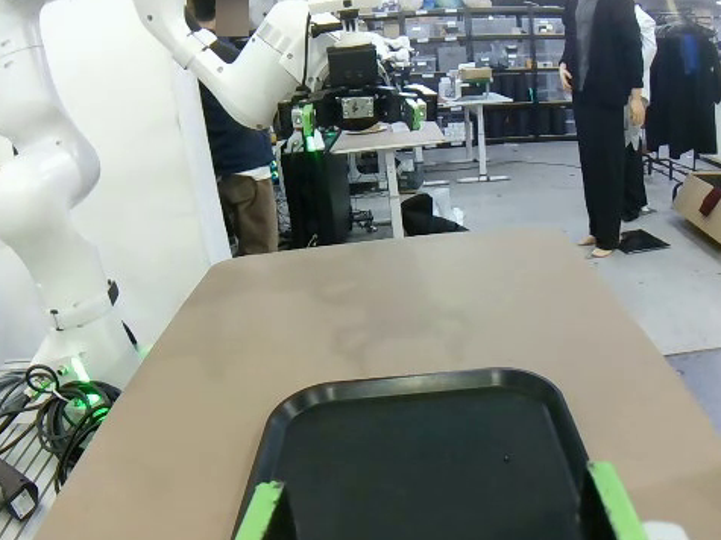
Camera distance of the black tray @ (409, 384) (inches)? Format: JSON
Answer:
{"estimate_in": 19.6}
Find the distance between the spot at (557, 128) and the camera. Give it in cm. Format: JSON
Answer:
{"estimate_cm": 606.8}
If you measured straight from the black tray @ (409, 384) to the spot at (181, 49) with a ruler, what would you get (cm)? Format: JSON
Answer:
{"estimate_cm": 50.9}
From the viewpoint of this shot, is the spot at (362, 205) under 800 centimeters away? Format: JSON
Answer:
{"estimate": true}
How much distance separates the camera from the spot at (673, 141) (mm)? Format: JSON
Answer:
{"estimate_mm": 3944}
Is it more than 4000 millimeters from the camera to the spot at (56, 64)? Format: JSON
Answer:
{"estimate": false}
